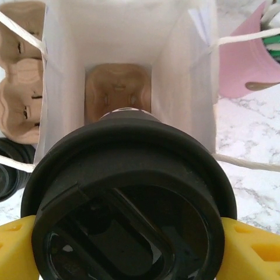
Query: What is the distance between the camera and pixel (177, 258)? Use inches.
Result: ~3.2 in
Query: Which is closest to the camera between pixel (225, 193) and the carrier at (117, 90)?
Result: Pixel (225, 193)
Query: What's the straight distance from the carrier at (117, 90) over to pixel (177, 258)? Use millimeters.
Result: ~345 mm
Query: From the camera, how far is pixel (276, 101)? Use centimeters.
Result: ~45.2 cm
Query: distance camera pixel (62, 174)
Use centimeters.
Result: ~7.9 cm
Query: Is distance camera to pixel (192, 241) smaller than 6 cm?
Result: No
